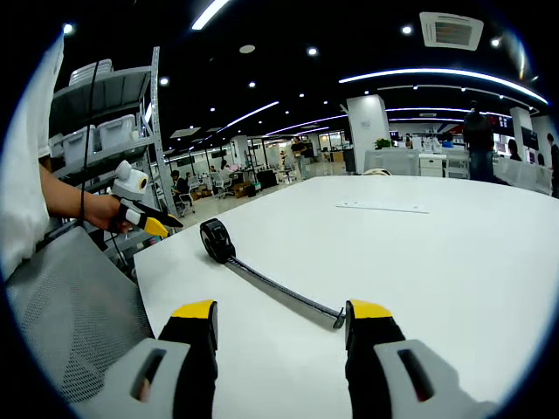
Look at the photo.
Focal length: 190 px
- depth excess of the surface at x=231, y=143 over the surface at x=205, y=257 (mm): 5104
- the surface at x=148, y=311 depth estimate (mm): 227
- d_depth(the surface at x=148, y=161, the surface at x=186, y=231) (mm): 628
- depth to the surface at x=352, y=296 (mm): 217
